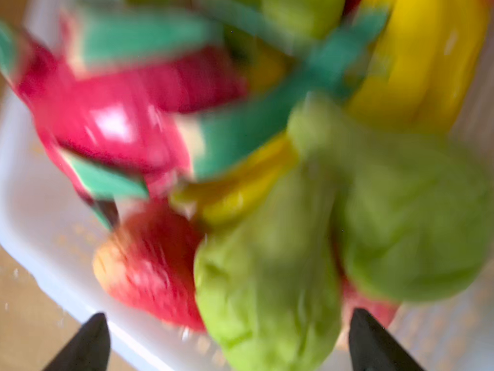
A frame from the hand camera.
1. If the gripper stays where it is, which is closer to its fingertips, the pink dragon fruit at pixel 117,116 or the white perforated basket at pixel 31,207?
the pink dragon fruit
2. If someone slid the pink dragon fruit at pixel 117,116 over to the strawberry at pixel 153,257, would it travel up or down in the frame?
down
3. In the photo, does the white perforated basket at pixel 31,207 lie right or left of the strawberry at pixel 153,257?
left
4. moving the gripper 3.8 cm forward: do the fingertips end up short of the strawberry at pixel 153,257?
yes
